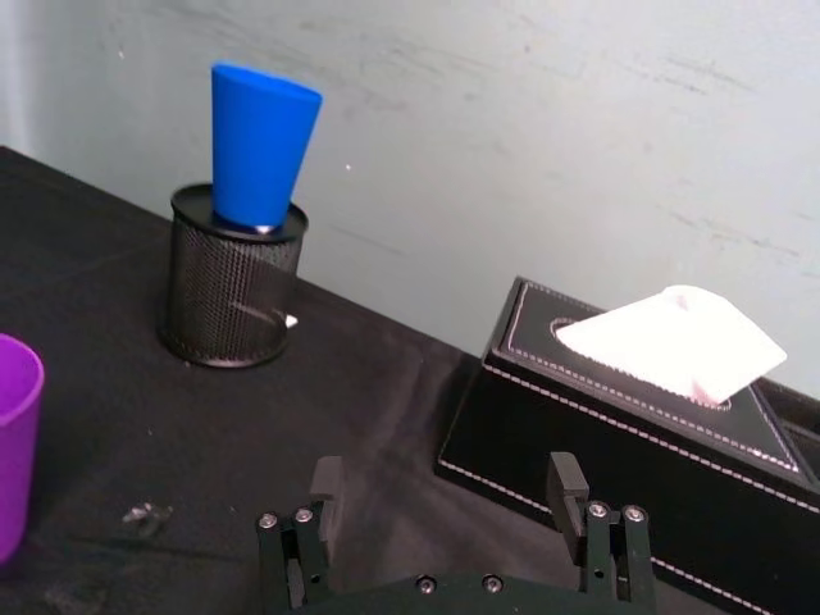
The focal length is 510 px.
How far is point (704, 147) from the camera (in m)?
0.551
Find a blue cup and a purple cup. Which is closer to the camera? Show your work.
Blue cup: at (265, 114), depth ≈ 26.8 cm
Purple cup: at (21, 365), depth ≈ 18.8 cm
Depths: 18.8 < 26.8
Closer to the camera: purple cup
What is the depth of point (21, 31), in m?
0.816
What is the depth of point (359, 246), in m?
0.743
